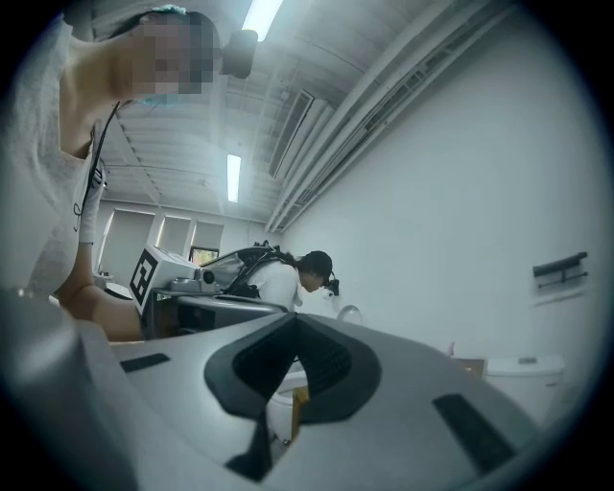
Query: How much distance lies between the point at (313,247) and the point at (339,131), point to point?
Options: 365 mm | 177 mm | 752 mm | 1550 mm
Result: 1550 mm
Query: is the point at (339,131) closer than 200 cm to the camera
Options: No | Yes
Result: Yes
